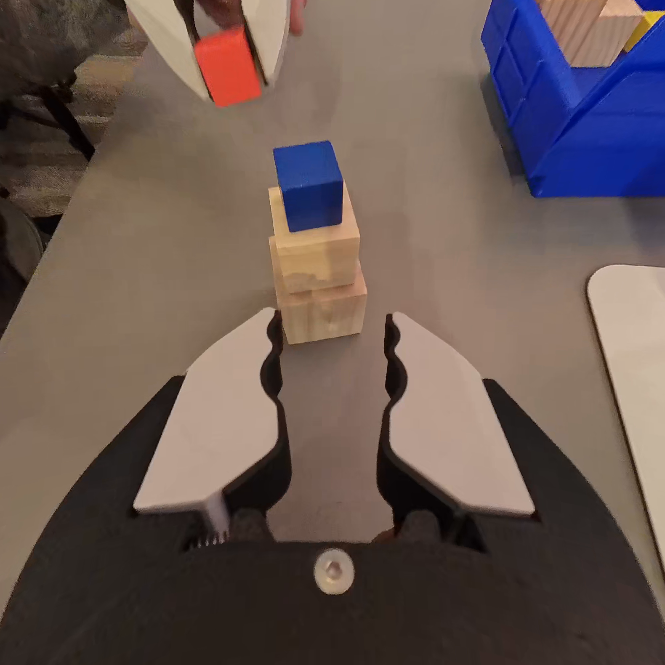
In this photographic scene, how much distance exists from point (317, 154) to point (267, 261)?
0.127 m

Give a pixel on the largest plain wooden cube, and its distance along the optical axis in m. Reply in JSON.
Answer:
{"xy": [323, 314], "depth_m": 0.198}

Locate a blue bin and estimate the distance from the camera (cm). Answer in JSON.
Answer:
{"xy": [612, 122], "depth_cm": 21.8}

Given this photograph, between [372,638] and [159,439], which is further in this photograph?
[159,439]

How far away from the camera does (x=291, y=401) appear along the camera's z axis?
0.699 feet

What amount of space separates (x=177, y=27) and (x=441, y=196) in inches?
8.55

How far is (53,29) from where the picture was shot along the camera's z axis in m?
0.250

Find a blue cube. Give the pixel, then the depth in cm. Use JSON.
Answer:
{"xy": [310, 185], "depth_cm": 13.4}

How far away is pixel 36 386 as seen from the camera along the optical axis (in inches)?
8.56

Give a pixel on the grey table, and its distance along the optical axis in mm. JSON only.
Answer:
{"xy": [433, 214], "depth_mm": 279}

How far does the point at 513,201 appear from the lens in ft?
0.935

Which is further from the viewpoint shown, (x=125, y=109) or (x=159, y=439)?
(x=125, y=109)

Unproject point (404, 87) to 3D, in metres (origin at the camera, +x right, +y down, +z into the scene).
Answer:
(0.075, -0.256, 0.353)

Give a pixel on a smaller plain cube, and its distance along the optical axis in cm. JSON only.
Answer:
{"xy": [315, 248], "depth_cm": 15.5}

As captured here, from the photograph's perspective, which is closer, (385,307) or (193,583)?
(193,583)

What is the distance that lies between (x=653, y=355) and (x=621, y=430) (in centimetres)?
5.9

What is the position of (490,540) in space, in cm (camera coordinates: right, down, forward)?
(2.7, 3.5, 5.8)

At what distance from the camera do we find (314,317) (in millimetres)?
200

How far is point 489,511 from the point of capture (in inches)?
2.46

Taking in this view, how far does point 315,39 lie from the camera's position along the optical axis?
1.291 ft

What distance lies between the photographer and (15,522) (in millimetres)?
185

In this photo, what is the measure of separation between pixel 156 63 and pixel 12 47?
0.498ft
